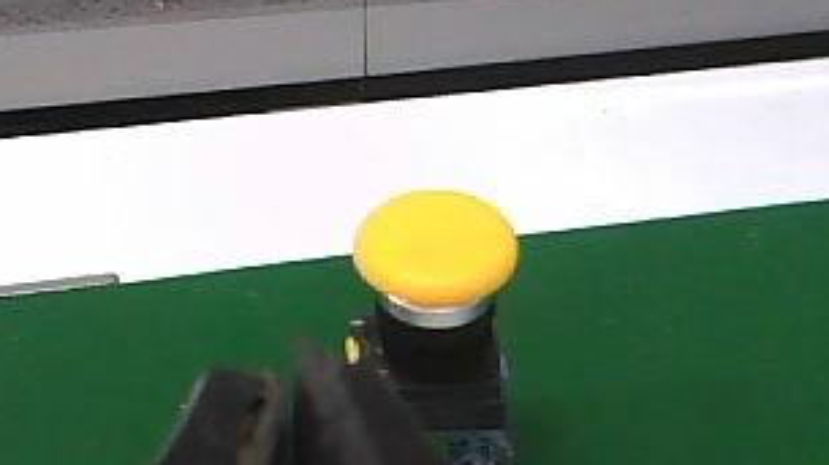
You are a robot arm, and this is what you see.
Input: To grasp the yellow button at <433, 248>, what opening width is needed?
Output: About 3.9 centimetres
Input: What's the depth of the yellow button at <433, 248> in this frame?
Output: About 31.6 centimetres
